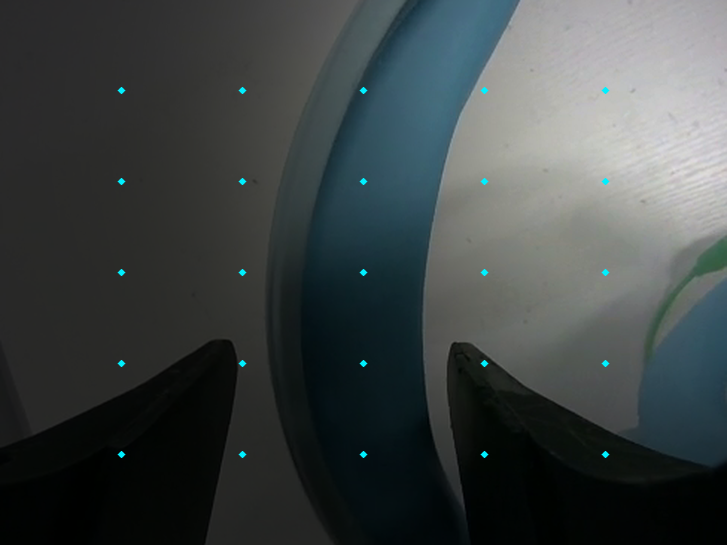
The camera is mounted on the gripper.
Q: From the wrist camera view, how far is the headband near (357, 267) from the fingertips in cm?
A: 4.4 centimetres
